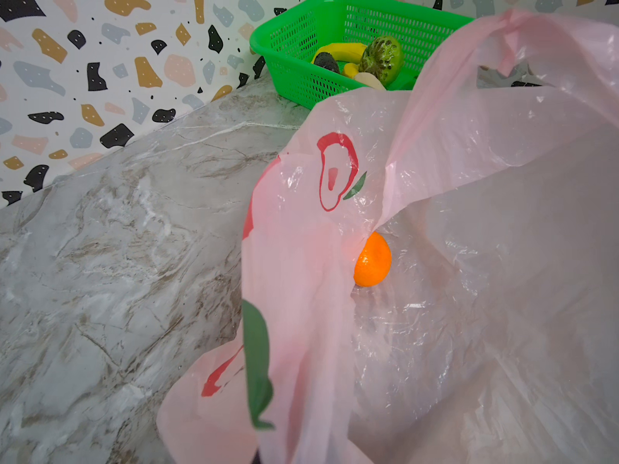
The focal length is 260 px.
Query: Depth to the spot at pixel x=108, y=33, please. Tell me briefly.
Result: I'd estimate 414 mm.
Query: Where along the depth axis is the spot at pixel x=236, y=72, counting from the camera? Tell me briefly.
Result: The spot at pixel x=236, y=72 sits about 588 mm away.
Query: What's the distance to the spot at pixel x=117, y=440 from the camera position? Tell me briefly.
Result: The spot at pixel x=117, y=440 sits about 237 mm away.
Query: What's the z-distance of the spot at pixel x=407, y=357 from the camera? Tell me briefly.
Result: About 266 mm.
